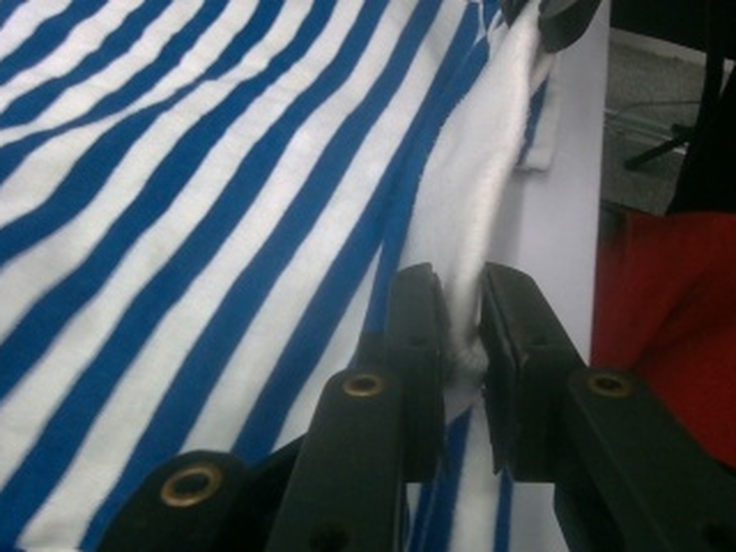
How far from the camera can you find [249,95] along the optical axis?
0.18 meters

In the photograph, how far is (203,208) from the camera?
0.15m

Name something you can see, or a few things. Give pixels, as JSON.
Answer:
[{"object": "white band", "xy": [472, 302]}]

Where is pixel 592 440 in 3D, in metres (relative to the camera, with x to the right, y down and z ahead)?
(0.028, 0.020, 0.059)

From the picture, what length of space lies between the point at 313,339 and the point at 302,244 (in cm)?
3.0

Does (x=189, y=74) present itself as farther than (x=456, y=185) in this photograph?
Yes

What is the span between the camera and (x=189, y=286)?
0.14 meters

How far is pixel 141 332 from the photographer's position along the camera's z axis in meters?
0.13

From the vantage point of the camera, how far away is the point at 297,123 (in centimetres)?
17.4

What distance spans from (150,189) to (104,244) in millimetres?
21

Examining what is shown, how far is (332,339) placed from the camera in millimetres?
136

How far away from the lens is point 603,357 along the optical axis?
0.21 metres

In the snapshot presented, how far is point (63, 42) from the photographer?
0.18 metres

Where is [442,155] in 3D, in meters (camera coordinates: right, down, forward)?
(0.024, -0.038, 0.156)

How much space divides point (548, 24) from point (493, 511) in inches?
4.86

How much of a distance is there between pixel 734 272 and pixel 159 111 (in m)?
0.24

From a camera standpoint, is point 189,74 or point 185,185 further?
point 189,74

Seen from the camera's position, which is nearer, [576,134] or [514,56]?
[514,56]
